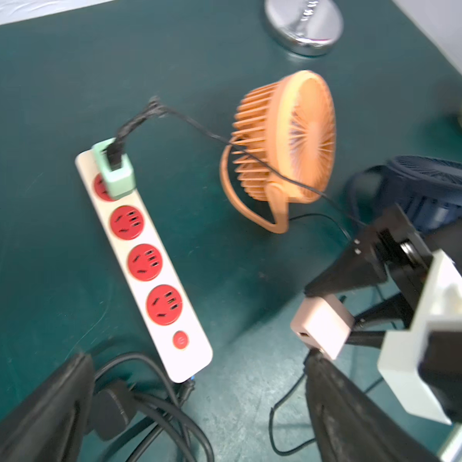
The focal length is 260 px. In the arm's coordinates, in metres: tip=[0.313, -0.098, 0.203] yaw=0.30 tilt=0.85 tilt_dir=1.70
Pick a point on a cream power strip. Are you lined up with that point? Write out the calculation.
Cream power strip: at (142, 260)
Where the gripper would land, going straight down: (168, 345)
Error right in the image ≈ -0.029 m
Error up in the image ≈ 0.075 m
Image right, in the arm's axes = (cos(yaw), sin(yaw)) = (cos(0.30), sin(0.30)) = (0.955, 0.296)
Image up, in the arm's axes = (-sin(yaw), cos(yaw)) = (-0.296, 0.955)
Move = error right · image right + error up · image up = -0.029 · (0.955, 0.296) + 0.075 · (-0.296, 0.955) = (-0.050, 0.063) m
Goal = tip + move = (0.313, -0.098) + (-0.050, 0.063) = (0.263, -0.035) m
Length of the move = √((-0.050)² + 0.063²) = 0.080 m
Lined up (within 0.02 m)? 0.080 ≥ 0.02, so no
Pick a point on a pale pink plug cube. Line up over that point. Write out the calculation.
Pale pink plug cube: at (321, 324)
Where the gripper would land, going straight down: (168, 345)
Error right in the image ≈ 0.120 m
Error up in the image ≈ 0.017 m
Image right, in the arm's axes = (cos(yaw), sin(yaw)) = (cos(0.30), sin(0.30)) = (0.955, 0.296)
Image up, in the arm's axes = (-sin(yaw), cos(yaw)) = (-0.296, 0.955)
Move = error right · image right + error up · image up = 0.120 · (0.955, 0.296) + 0.017 · (-0.296, 0.955) = (0.110, 0.052) m
Goal = tip + move = (0.313, -0.098) + (0.110, 0.052) = (0.423, -0.046) m
Length of the move = √(0.110² + 0.052²) = 0.122 m
Lined up before moving (within 0.02 m)? 0.122 ≥ 0.02, so no
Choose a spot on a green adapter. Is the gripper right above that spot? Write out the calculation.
Green adapter: at (117, 174)
Where the gripper would land, going straight down: (168, 345)
Error right in the image ≈ -0.056 m
Error up in the image ≈ 0.139 m
Image right, in the arm's axes = (cos(yaw), sin(yaw)) = (cos(0.30), sin(0.30)) = (0.955, 0.296)
Image up, in the arm's axes = (-sin(yaw), cos(yaw)) = (-0.296, 0.955)
Move = error right · image right + error up · image up = -0.056 · (0.955, 0.296) + 0.139 · (-0.296, 0.955) = (-0.095, 0.116) m
Goal = tip + move = (0.313, -0.098) + (-0.095, 0.116) = (0.218, 0.018) m
Length of the move = √((-0.095)² + 0.116²) = 0.150 m
Lined up (within 0.02 m)? 0.150 ≥ 0.02, so no
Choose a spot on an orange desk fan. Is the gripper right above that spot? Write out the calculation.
Orange desk fan: at (286, 140)
Where the gripper would land, going straight down: (168, 345)
Error right in the image ≈ 0.097 m
Error up in the image ≈ 0.168 m
Image right, in the arm's axes = (cos(yaw), sin(yaw)) = (cos(0.30), sin(0.30)) = (0.955, 0.296)
Image up, in the arm's axes = (-sin(yaw), cos(yaw)) = (-0.296, 0.955)
Move = error right · image right + error up · image up = 0.097 · (0.955, 0.296) + 0.168 · (-0.296, 0.955) = (0.043, 0.189) m
Goal = tip + move = (0.313, -0.098) + (0.043, 0.189) = (0.356, 0.091) m
Length of the move = √(0.043² + 0.189²) = 0.194 m
Lined up (within 0.02 m)? 0.194 ≥ 0.02, so no
